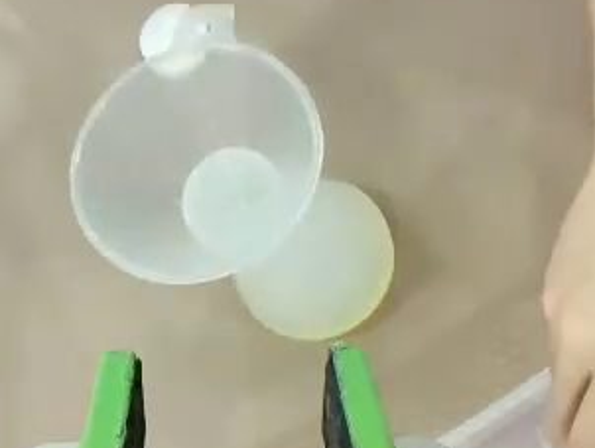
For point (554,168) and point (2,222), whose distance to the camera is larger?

point (2,222)

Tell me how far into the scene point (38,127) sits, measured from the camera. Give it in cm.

around 55.3 cm

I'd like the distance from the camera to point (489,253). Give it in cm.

around 44.1 cm

